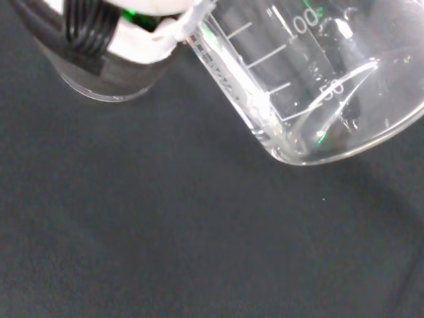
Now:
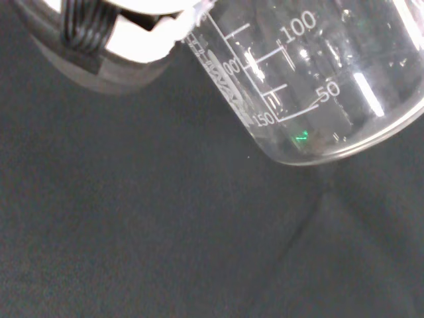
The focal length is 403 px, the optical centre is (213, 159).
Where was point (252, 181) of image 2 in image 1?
[330, 225]
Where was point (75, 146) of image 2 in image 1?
[126, 201]
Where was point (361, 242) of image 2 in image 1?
out of view
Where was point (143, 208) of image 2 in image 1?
[207, 265]
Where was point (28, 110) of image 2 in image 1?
[76, 169]
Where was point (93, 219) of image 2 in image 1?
[152, 281]
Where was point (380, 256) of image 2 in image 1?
out of view
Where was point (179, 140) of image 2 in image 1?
[237, 185]
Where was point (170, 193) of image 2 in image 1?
[235, 245]
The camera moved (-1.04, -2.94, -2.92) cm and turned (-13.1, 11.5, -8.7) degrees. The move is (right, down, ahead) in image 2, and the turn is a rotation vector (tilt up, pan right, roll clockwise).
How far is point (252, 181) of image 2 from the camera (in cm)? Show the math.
Same point in image 1: (330, 225)
Lens distortion: small
Corrected for the turn = (330, 225) rotated by (13.1, -11.5, 8.7) degrees = (241, 142)
Parallax in y = 142 − 181 = -39 px
Pixels from centre = 142 − 159 = -17 px
Depth = (focal length × move down − pixels from centre × move ahead) ÷ parallax = (403 × (-2.94) − (-17) × (-2.92)) ÷ (-39) = (-1184.82 − 49.64) ÷ (-39) = -1234.46 ÷ (-39) = 31.7 cm
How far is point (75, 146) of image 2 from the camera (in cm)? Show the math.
Same point in image 1: (126, 201)
Lens distortion: small
Corrected for the turn = (126, 201) rotated by (13.1, -11.5, 8.7) degrees = (37, 87)
Parallax in y = 87 − 146 = -59 px
Pixels from centre = 87 − 159 = -72 px
Depth = (focal length × move down − pixels from centre × move ahead) ÷ parallax = (403 × (-2.94) − (-72) × (-2.92)) ÷ (-59) = (-1184.82 − 210.24) ÷ (-59) = -1395.06 ÷ (-59) = 23.6 cm
